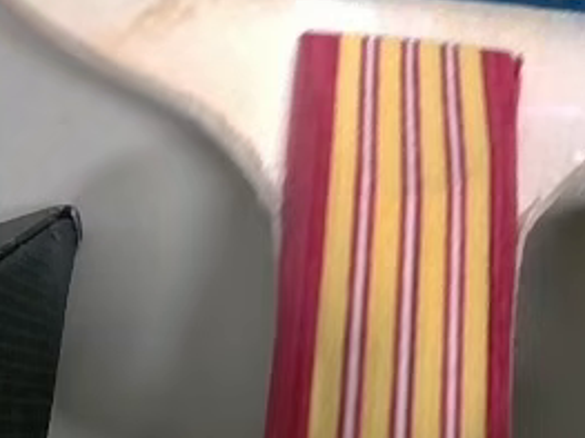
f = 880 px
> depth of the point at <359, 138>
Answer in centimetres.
9.0 cm
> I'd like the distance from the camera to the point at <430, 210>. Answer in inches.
3.5 in
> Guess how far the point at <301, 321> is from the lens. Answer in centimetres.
8.5 cm
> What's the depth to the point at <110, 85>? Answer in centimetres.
11.5 cm
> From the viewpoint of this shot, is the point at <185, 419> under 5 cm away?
no
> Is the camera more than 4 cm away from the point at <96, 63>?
yes
